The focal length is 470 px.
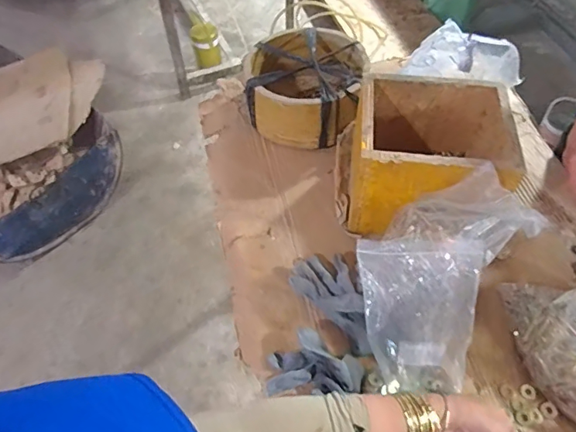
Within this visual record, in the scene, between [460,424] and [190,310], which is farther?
[190,310]

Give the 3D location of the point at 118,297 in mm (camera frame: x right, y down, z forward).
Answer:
(-624, 300, 1727)

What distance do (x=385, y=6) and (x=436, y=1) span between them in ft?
0.89

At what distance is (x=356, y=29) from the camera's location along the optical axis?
241.9 centimetres

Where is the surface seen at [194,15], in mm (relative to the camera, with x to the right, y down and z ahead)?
(-444, -953, 2242)

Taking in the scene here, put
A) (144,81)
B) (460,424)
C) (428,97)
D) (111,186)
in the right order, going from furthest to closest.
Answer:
(144,81) → (111,186) → (428,97) → (460,424)

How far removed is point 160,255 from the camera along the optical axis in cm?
176.3

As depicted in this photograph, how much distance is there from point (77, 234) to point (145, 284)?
34.1 centimetres

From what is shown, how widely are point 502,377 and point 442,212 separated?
23.0cm

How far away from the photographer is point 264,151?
0.87m

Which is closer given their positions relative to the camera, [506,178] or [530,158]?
[506,178]

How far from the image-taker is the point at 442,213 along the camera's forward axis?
2.115ft

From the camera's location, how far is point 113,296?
1725mm

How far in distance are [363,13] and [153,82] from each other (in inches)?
48.02

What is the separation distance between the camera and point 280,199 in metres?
0.79

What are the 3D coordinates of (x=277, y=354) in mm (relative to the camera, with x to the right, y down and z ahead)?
(-14, 186, 630)

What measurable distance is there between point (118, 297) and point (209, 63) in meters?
1.14

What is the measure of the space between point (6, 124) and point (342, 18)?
1678mm

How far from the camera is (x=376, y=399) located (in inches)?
17.91

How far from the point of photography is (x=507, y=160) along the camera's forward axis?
61.2 centimetres

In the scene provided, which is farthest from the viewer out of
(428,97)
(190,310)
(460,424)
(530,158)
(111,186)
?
(111,186)

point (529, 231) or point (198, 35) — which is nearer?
point (529, 231)

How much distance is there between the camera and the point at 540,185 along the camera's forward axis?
2.686ft
